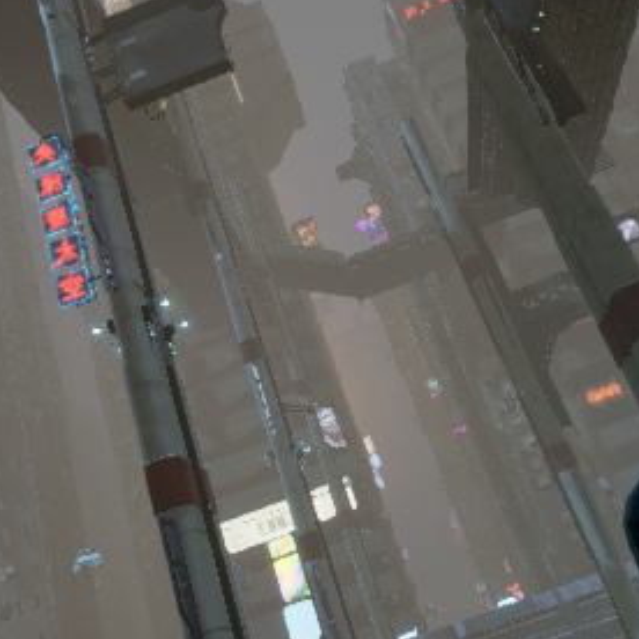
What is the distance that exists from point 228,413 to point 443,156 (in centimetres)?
2863

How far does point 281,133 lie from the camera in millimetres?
80182

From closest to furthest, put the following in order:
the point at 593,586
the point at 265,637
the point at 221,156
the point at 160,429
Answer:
the point at 160,429, the point at 593,586, the point at 265,637, the point at 221,156

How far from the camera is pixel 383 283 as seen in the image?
56.4 meters

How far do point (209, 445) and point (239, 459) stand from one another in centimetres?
276

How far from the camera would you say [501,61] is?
1775 cm

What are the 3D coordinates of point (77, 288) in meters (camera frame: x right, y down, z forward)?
(-5.98, -0.74, 18.33)

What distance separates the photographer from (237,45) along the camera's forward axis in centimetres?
7731

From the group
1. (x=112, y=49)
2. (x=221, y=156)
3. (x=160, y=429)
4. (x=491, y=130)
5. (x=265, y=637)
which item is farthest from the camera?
(x=221, y=156)

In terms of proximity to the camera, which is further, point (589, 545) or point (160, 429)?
point (589, 545)

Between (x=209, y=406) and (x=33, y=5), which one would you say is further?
(x=209, y=406)

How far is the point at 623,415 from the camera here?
5116cm

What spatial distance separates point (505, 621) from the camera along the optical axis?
39.2 meters

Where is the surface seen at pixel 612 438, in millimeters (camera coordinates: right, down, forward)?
(19993, 8218, 50417)

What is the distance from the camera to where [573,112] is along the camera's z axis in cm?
1778

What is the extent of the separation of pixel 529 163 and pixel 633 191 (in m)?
46.9

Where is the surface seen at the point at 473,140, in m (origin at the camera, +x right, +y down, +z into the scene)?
(5.83, -6.75, 28.32)

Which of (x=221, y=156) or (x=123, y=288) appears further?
(x=221, y=156)

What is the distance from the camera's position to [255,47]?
76741 mm

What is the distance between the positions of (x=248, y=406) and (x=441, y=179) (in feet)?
100

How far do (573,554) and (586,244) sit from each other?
41.2 m

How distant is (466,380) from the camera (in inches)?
2239

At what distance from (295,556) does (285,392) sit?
97.2 feet
